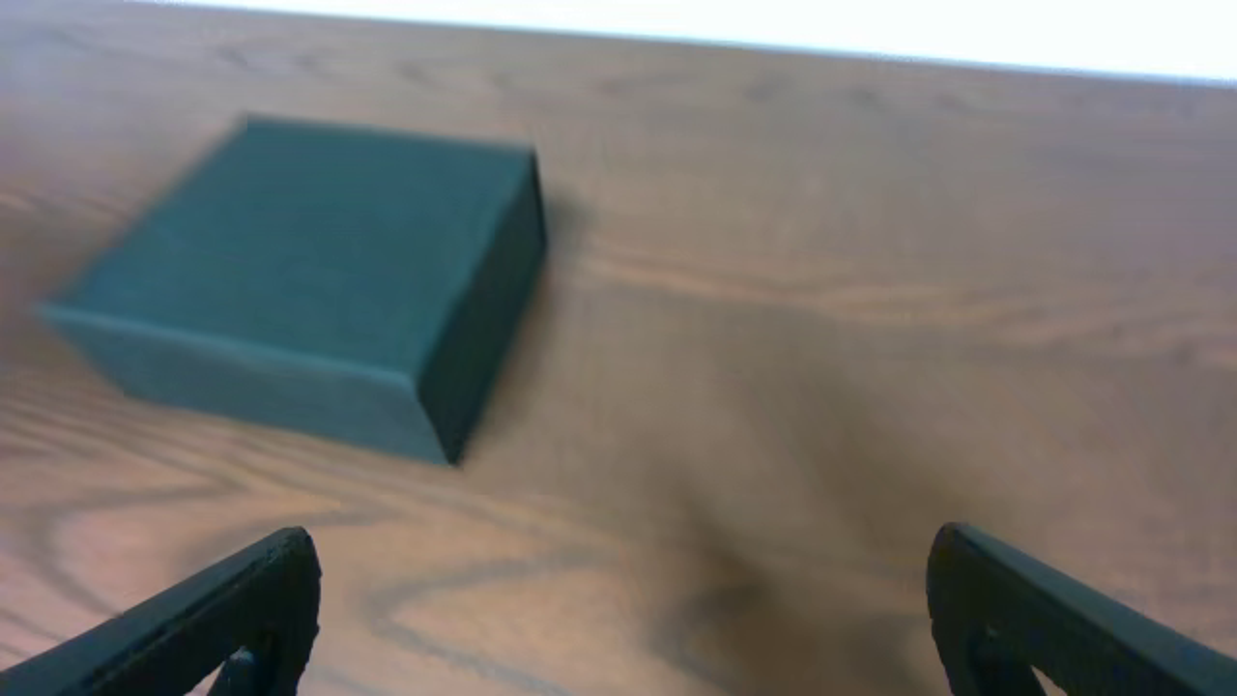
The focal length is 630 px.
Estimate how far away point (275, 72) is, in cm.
60.6
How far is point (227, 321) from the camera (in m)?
0.292
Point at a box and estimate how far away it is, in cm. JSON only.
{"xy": [302, 300], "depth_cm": 29.9}
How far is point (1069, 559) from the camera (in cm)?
30.5
